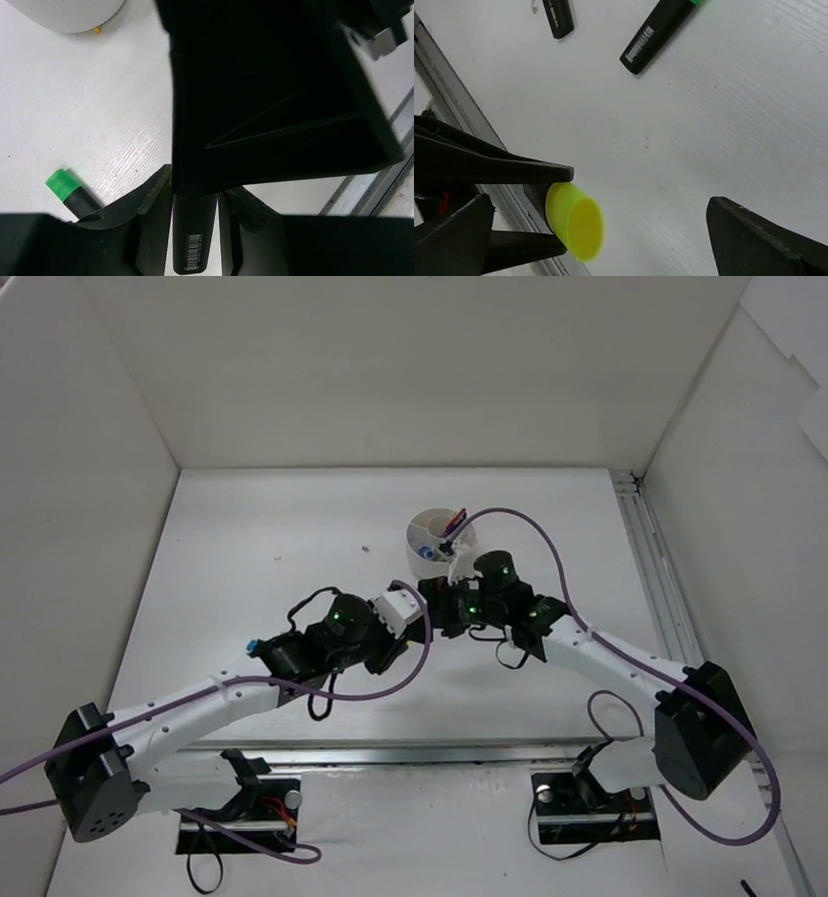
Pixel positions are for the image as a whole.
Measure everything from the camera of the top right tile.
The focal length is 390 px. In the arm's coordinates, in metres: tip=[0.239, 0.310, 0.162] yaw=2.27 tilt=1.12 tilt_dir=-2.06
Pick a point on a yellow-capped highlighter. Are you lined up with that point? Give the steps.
Yellow-capped highlighter: pixel (577, 222)
Where the gripper would land, going straight down: (597, 203)
Gap right in the picture ≈ -0.007 m
Gap up in the picture ≈ -0.007 m
Picture right, in the arm's axes = (cos(yaw), sin(yaw)) = (cos(2.27), sin(2.27)) = (-0.644, 0.765)
Picture up, in the arm's axes = (-sin(yaw), cos(yaw)) = (-0.765, -0.644)
Move = gap right × picture right + gap up × picture up = -0.007 × (-0.644, 0.765) + (-0.007) × (-0.765, -0.644) = (0.010, -0.001) m
Target = tip + move = (0.239, 0.310) + (0.010, -0.001) = (0.249, 0.309) m
Length of the move = √(0.010² + (-0.001)²) = 0.010 m
Lined up (within 0.02 m)? 0.010 < 0.02, so yes
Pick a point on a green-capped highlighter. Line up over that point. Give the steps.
Green-capped highlighter: pixel (671, 12)
Where the gripper would land, going straight down: (597, 203)
Gap right in the picture ≈ -0.040 m, after correcting for the viewing angle (in raw pixels, the point is right of the landing spot)
Gap up in the picture ≈ 0.147 m
Picture right, in the arm's axes = (cos(yaw), sin(yaw)) = (cos(2.27), sin(2.27)) = (-0.644, 0.765)
Picture up, in the arm's axes = (-sin(yaw), cos(yaw)) = (-0.765, -0.644)
Move = gap right × picture right + gap up × picture up = -0.040 × (-0.644, 0.765) + 0.147 × (-0.765, -0.644) = (-0.087, -0.125) m
Target = tip + move = (0.239, 0.310) + (-0.087, -0.125) = (0.152, 0.185) m
Length of the move = √((-0.087)² + (-0.125)²) = 0.152 m
Lined up before moving (within 0.02 m)? 0.152 ≥ 0.02, so no
